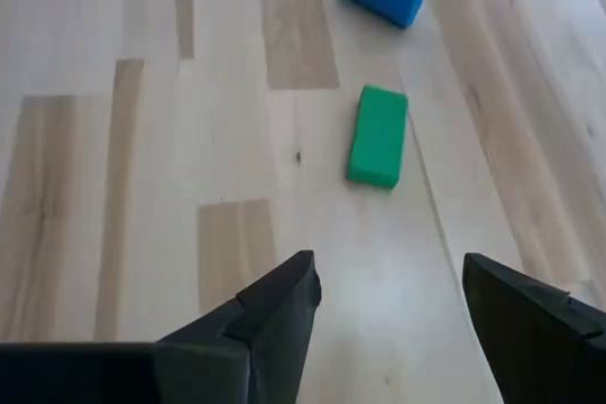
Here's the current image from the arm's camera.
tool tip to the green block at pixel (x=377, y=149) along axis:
11.2 centimetres
